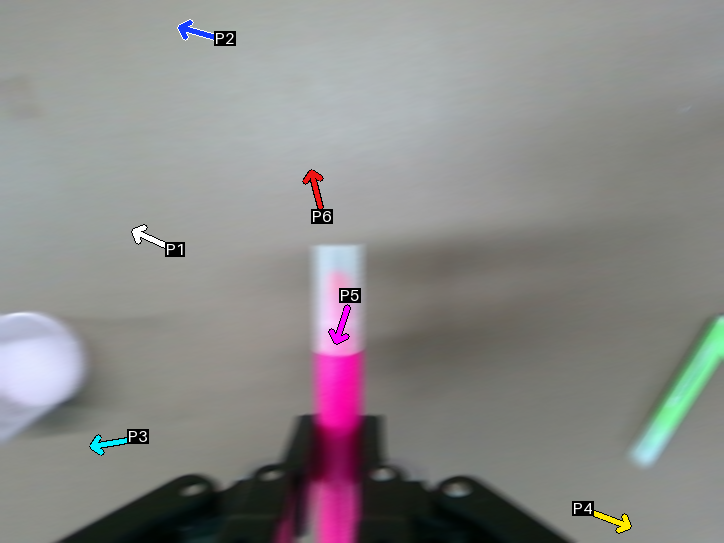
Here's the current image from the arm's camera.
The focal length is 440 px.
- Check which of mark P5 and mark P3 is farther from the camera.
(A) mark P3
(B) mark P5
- A
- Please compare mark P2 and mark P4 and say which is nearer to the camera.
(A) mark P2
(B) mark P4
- A
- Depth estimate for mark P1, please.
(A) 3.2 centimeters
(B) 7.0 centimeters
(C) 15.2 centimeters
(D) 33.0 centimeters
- D
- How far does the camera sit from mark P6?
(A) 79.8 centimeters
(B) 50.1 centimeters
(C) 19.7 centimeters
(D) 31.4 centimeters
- D
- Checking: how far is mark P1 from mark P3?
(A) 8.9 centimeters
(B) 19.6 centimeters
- B
